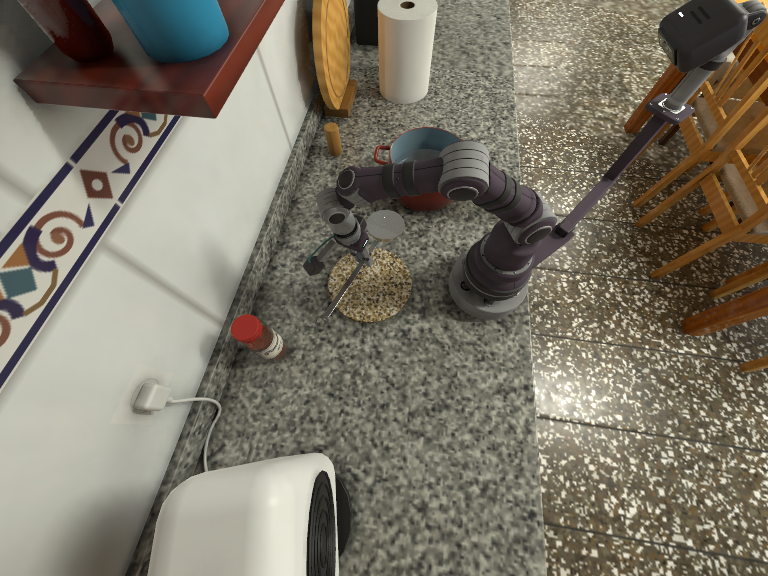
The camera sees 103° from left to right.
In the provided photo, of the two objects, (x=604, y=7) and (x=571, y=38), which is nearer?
(x=571, y=38)

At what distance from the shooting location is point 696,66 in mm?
440

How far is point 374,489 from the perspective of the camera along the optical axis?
553 mm

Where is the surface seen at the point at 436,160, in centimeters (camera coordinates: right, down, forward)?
(6.3, -15.3, 36.5)

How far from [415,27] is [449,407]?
0.98m

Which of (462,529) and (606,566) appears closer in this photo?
(462,529)

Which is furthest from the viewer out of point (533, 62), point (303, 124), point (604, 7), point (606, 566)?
point (604, 7)

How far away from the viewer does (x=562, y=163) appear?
209.1 centimetres

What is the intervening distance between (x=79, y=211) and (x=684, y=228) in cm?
264.2

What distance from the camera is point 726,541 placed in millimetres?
1195

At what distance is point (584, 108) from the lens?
92.13 inches

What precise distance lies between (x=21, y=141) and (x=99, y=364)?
25.2 cm

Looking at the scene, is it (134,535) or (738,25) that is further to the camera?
(134,535)

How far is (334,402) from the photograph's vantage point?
0.62 meters

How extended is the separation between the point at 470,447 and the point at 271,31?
0.97 meters

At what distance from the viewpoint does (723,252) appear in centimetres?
176.7

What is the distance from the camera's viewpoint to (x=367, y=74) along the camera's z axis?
3.628 ft

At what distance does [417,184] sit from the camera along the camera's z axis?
378 mm

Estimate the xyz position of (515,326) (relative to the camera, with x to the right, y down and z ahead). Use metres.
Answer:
(0.295, 0.086, 0.684)

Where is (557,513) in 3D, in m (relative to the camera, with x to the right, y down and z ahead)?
(0.707, 0.918, 1.242)

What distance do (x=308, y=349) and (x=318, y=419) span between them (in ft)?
0.48

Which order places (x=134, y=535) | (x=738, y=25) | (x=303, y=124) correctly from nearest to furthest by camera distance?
(x=738, y=25)
(x=134, y=535)
(x=303, y=124)

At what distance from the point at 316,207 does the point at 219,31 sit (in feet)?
1.85
